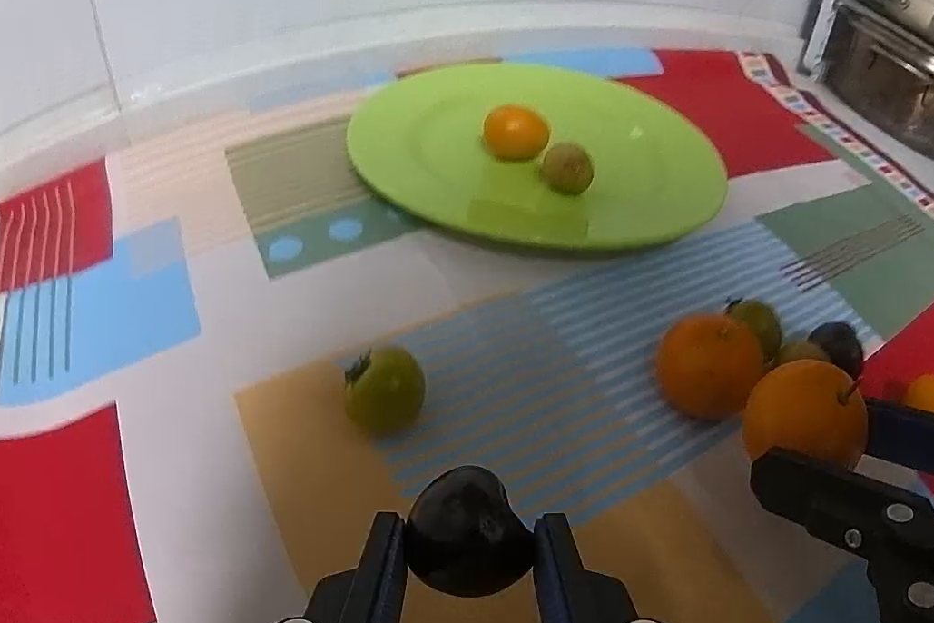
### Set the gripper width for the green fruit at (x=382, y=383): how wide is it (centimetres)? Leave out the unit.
2.6

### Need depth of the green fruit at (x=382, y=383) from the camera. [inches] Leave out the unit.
6.9

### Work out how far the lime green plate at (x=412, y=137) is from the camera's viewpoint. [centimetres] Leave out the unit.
29.5

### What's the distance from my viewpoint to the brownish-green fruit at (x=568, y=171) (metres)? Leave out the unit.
0.260

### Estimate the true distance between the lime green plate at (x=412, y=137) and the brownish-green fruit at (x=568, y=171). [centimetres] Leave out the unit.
9.5

